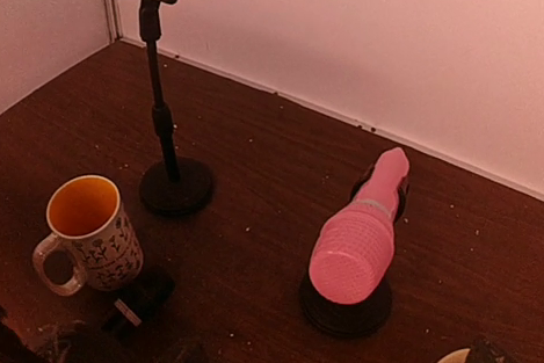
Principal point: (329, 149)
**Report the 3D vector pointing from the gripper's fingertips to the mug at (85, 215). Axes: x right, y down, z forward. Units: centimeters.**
[-29.0, 2.3, 30.7]

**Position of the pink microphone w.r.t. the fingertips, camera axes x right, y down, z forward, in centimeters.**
[1.0, -0.2, 10.2]

